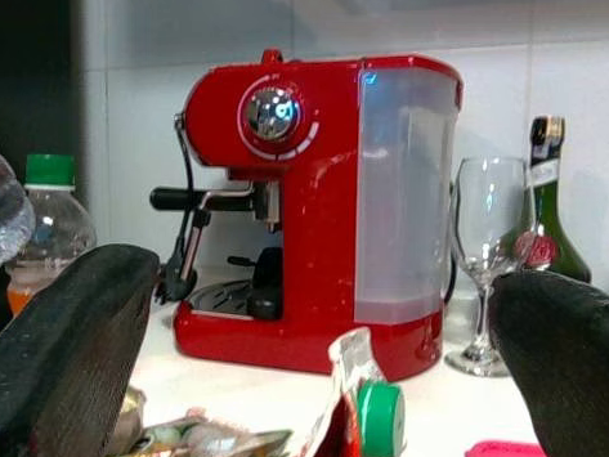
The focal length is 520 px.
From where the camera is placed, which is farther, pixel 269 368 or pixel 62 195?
pixel 269 368

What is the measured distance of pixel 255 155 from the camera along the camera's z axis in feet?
1.542

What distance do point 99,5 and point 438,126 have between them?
0.596 m

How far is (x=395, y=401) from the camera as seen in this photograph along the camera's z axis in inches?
8.06

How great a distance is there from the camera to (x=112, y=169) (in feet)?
2.635

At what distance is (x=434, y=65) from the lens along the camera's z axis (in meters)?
0.458

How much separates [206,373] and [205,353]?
0.025 metres

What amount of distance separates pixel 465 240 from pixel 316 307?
15.6 cm

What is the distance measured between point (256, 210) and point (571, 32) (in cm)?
41.8

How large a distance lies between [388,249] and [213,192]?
21.0 centimetres

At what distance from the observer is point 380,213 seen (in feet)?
1.444

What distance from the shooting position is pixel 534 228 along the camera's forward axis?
499 mm

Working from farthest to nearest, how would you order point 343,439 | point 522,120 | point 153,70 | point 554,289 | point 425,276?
1. point 153,70
2. point 522,120
3. point 425,276
4. point 343,439
5. point 554,289

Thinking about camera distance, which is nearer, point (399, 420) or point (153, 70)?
point (399, 420)

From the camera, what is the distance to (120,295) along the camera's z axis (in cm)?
8.0

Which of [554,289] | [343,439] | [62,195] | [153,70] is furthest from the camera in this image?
[153,70]

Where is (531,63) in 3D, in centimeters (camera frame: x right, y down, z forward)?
(26.6, -19.4, 62.7)

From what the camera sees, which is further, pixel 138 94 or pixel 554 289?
pixel 138 94

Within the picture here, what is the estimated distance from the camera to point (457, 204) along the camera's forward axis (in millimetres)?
501

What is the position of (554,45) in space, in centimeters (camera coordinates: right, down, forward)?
(28.9, -21.2, 61.8)

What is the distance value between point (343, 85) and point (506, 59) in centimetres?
29.1

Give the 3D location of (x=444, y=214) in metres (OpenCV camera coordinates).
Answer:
(0.123, -0.013, 0.467)

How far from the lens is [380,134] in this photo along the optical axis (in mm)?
446
